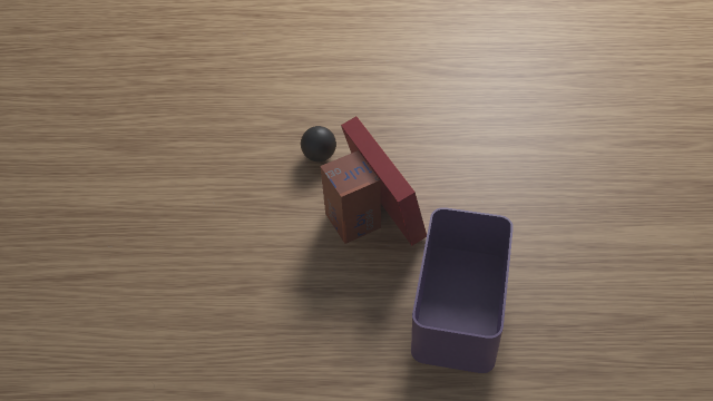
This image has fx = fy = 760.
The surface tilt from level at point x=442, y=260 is 0°.
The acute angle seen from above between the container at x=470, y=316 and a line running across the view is 78°.
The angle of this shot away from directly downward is 39°.
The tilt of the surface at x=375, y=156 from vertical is 78°.
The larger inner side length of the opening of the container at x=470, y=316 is 13 centimetres.
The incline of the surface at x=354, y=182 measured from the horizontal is 0°.
